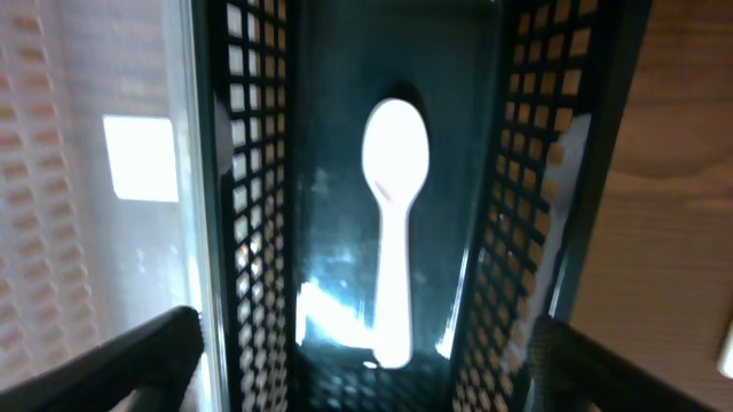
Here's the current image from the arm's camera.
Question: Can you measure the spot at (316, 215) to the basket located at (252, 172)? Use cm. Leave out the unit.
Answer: 6.7

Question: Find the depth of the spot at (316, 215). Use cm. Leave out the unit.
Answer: 20.7

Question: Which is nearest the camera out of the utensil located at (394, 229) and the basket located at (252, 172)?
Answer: basket

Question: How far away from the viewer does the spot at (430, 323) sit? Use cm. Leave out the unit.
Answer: 22.5

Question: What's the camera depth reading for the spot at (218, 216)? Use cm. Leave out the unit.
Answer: 12.2

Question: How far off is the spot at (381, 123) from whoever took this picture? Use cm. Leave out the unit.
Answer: 18.7

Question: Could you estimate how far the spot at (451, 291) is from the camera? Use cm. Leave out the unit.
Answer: 21.8

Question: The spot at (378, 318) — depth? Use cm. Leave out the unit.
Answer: 22.5

